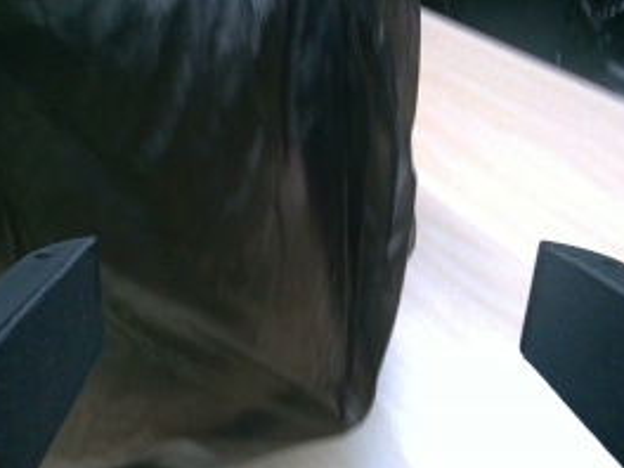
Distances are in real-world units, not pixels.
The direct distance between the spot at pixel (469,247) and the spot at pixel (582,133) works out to 16 cm.
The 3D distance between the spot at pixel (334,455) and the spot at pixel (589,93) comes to 38 cm.
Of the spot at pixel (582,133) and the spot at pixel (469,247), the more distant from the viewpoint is the spot at pixel (582,133).
